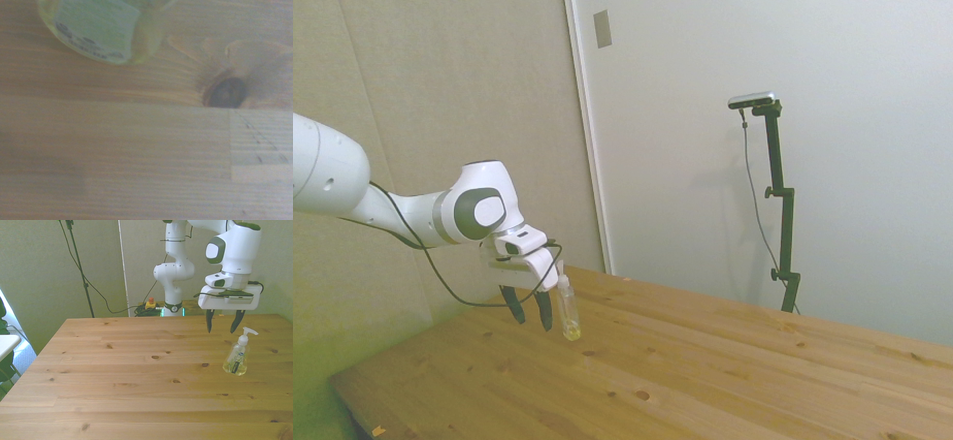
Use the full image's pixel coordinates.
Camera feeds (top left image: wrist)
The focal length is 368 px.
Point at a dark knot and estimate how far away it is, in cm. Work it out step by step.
Location: (228, 92)
Edge pixels: (211, 92), (245, 92)
Size in the image = 245 − 211 = 34 px
Actual size ≈ 2.3 cm
Depth = focal length × actual size / size in the image = 368 × 2.3 / 34 = 24.9 cm
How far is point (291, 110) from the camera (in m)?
0.252
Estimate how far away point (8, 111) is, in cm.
23.7
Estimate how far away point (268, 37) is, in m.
0.258
